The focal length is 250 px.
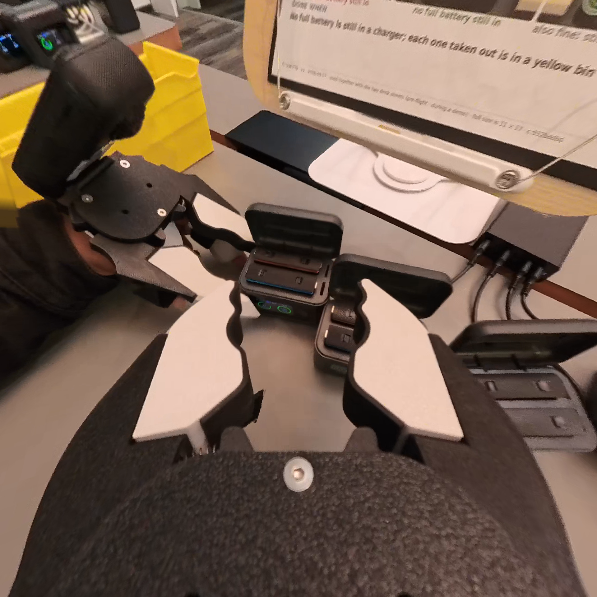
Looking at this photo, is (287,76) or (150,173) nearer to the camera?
(150,173)

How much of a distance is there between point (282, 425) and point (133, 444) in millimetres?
156

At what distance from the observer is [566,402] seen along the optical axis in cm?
14.9

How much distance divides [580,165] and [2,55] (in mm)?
741

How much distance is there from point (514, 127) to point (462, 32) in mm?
69

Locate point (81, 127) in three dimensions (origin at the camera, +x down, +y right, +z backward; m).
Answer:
(-0.079, -0.100, -0.116)

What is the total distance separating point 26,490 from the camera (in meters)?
0.18

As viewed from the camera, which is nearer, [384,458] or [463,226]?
[384,458]

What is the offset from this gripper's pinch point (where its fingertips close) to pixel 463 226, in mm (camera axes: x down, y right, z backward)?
(-73, 185, -138)

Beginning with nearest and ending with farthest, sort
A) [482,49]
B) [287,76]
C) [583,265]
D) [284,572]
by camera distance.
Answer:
[284,572] < [482,49] < [287,76] < [583,265]

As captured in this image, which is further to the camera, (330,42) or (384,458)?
(330,42)

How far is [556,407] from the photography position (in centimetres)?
14.8

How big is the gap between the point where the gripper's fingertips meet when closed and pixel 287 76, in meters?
0.21

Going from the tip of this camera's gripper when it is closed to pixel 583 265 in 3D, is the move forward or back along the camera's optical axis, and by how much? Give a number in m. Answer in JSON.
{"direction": "forward", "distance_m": 0.111}

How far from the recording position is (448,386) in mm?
71

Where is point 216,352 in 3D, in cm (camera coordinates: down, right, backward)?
(1.8, -2.7, -8.3)

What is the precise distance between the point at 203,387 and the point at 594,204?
252mm

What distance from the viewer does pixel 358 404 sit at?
0.07m

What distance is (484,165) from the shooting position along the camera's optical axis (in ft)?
0.55

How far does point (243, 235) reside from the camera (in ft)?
0.73

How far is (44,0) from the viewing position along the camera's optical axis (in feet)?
1.26

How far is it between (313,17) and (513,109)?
0.17 metres

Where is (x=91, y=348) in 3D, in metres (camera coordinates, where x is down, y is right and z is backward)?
(0.047, -0.193, -0.234)

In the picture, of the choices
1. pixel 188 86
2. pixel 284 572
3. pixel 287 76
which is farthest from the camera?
pixel 188 86

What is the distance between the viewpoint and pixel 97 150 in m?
0.13

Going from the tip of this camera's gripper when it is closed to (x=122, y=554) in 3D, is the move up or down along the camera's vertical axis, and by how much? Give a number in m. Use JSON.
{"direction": "down", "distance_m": 0.049}

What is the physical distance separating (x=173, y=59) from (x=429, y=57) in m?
0.30
